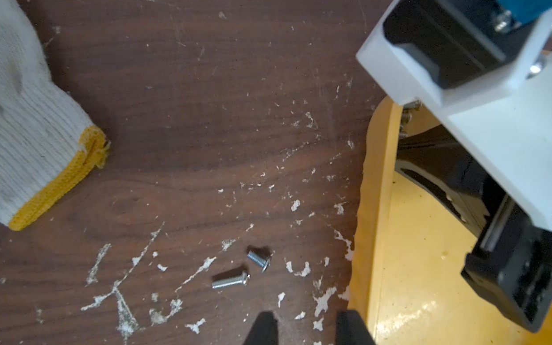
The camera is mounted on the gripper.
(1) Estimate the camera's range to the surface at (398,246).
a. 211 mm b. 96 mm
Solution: a. 211 mm
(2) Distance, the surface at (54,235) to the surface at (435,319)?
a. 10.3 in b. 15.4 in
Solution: a. 10.3 in
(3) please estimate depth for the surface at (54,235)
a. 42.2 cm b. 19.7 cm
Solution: b. 19.7 cm
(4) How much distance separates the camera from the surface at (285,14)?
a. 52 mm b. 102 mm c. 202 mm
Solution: c. 202 mm
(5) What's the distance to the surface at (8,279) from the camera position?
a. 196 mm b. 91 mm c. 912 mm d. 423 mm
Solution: a. 196 mm
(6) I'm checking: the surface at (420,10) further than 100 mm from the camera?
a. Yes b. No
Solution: b. No
